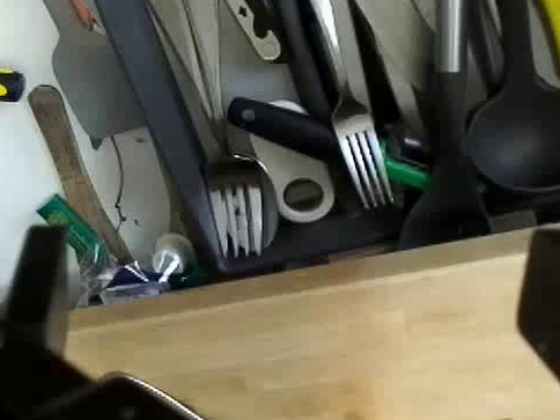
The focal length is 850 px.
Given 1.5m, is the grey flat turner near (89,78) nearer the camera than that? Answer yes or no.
Yes
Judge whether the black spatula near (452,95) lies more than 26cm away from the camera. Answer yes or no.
Yes
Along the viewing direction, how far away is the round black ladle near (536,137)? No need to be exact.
61cm or so.
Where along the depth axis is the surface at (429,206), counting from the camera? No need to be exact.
Around 62cm.
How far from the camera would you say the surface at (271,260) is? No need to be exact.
67cm or so.
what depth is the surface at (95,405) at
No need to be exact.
Around 9cm.
